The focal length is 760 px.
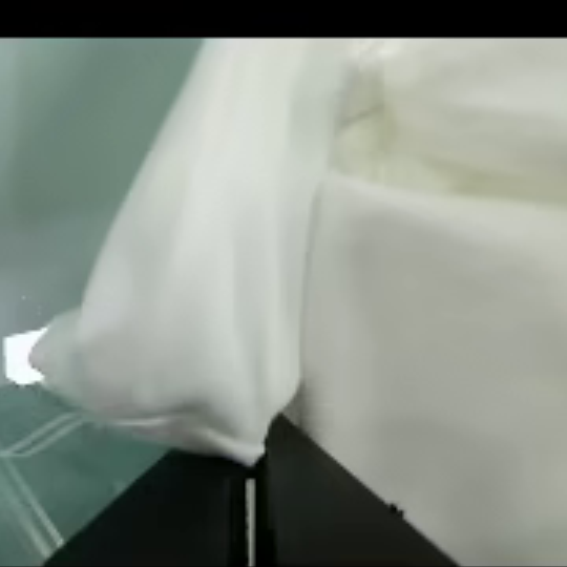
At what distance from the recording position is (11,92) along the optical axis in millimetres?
138

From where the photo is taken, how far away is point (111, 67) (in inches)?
5.74

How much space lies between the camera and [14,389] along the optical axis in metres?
0.168

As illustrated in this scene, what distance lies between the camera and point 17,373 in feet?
0.545

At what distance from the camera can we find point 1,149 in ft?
0.466

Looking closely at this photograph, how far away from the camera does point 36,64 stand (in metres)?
0.138

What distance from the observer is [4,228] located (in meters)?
0.149
